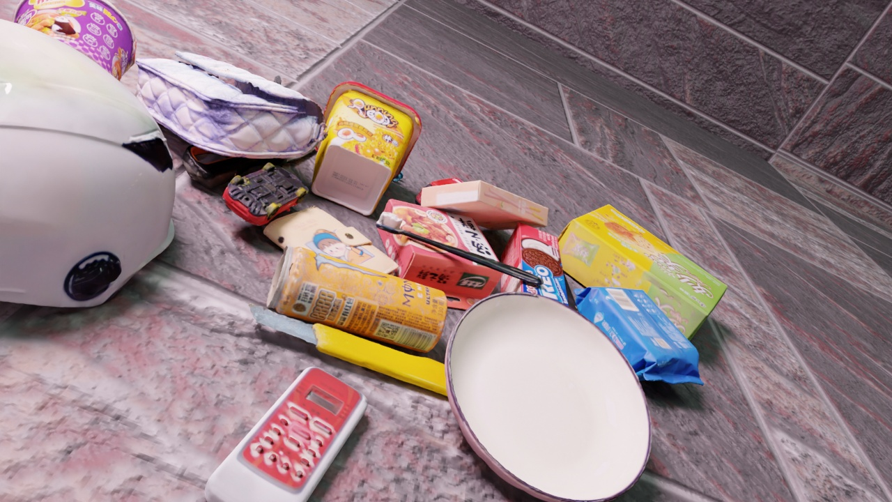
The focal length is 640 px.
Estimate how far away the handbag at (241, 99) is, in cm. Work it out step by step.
Edge pixels: (136, 64), (324, 137)
Real span across the view ≈ 21.6 cm
Apparent span = √((324 - 136)² + (137 - 64)²) = 202 px
Distance = focal length × real span / apparent span = 640 × 21.6 / 202 = 68.4 cm
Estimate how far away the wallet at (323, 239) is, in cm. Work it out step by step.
Edge pixels: (263, 232), (396, 263)
Real span across the view ≈ 13.5 cm
Apparent span = √((396 - 263)² + (263 - 232)²) = 137 px
Distance = focal length × real span / apparent span = 640 × 13.5 / 137 = 63.1 cm
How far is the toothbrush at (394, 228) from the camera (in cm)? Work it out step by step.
Edge pixels: (378, 218), (541, 280)
Real span across the view ≈ 17.6 cm
Apparent span = √((541 - 378)² + (280 - 218)²) = 174 px
Distance = focal length × real span / apparent span = 640 × 17.6 / 174 = 64.7 cm
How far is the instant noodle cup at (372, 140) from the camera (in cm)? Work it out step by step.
Edge pixels: (383, 94), (331, 201)
Real span across the view ≈ 14.1 cm
Apparent span = √((383 - 331)² + (201 - 94)²) = 119 px
Distance = focal length × real span / apparent span = 640 × 14.1 / 119 = 75.8 cm
